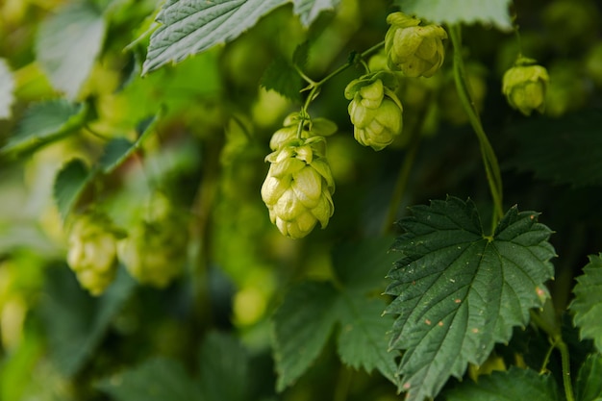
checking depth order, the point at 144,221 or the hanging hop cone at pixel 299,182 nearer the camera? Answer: hanging hop cone at pixel 299,182
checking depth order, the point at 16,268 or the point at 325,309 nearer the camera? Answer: point at 325,309
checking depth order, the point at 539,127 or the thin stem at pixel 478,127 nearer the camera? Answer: thin stem at pixel 478,127
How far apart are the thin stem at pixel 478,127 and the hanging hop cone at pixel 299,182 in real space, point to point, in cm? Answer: 7
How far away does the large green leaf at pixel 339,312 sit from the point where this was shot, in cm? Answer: 40
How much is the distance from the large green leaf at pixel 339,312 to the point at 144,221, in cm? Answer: 10
